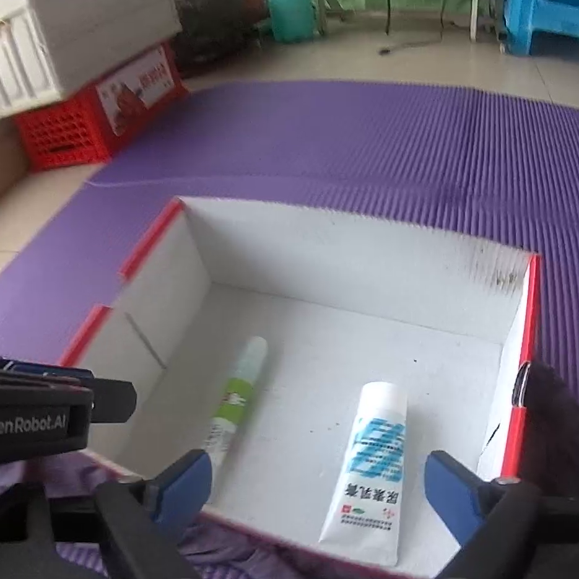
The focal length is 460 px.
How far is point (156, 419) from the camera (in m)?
0.351
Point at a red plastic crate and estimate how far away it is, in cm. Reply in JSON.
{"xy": [87, 127], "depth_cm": 69.5}
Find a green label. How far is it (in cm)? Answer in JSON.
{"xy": [238, 391], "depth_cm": 34.3}
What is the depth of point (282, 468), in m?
0.318
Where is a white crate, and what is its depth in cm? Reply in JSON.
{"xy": [52, 38], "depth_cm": 52.8}
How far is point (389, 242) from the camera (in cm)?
31.3
